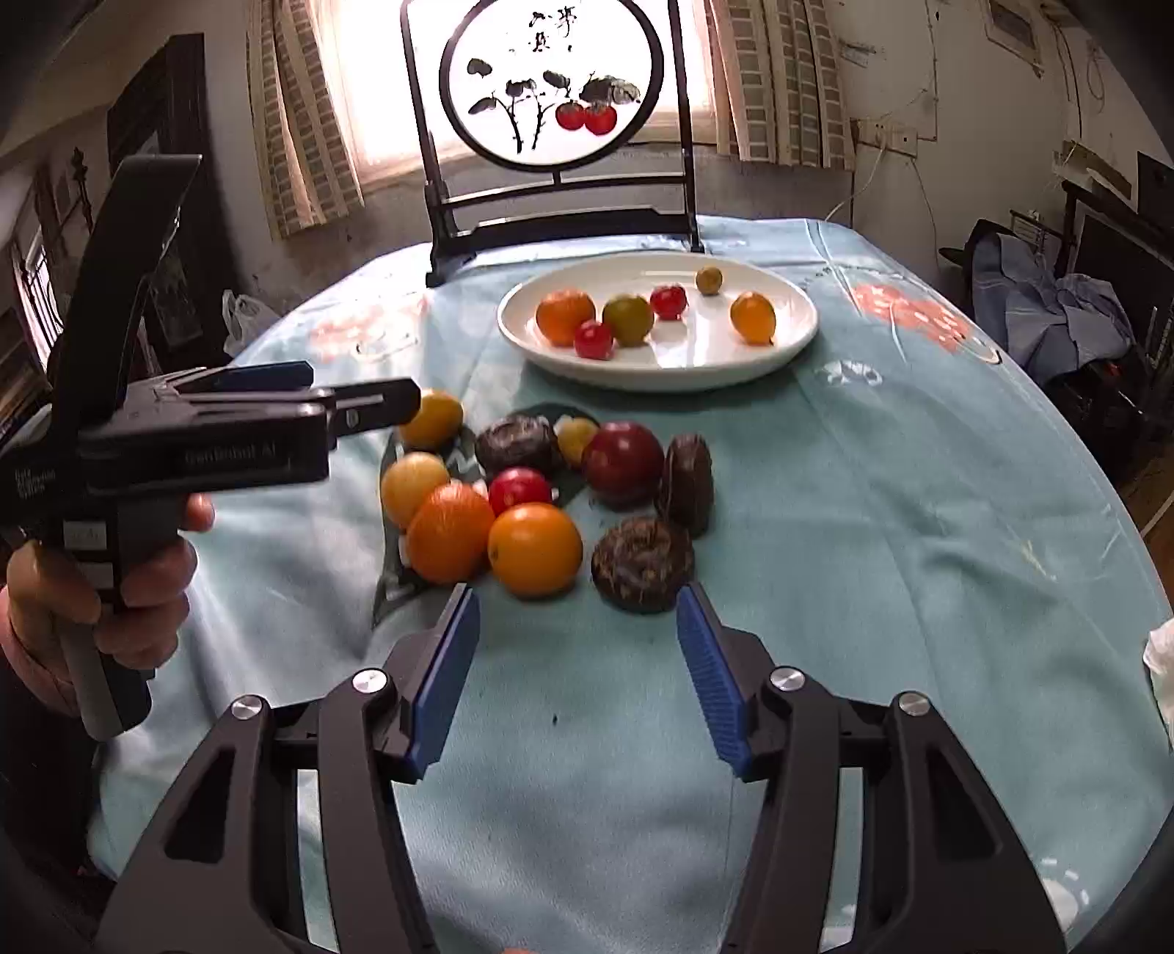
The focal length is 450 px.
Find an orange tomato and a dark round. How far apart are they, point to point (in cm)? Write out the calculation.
Orange tomato: at (536, 544), depth: about 17.8 cm
Dark round: at (642, 561), depth: about 17.7 cm
Offset across the image: about 4.3 cm
Depth offset = 17.8 - 17.7 = 0.1 cm
Distance = sqrt(offset across the image^2 + depth offset^2) = sqrt(4.3^2 + 0.1^2) = 4.3 cm
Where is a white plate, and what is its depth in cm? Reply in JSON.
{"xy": [698, 339], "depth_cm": 33.4}
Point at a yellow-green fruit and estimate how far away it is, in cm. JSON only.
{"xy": [629, 316], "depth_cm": 31.5}
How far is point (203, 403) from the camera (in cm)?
9.1
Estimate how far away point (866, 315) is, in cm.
33.4
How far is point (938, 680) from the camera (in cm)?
12.3
